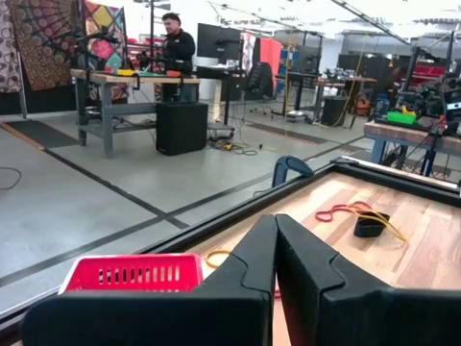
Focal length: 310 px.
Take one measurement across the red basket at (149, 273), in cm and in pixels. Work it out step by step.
True size ~ 11.1 cm
Opposite edges: (68, 274), (200, 272)
Apparent size = sqrt((200 - 68)**2 + (274 - 272)**2) = 132 px
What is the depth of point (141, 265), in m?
0.292
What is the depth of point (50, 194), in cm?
243.3
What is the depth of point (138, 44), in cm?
354.6
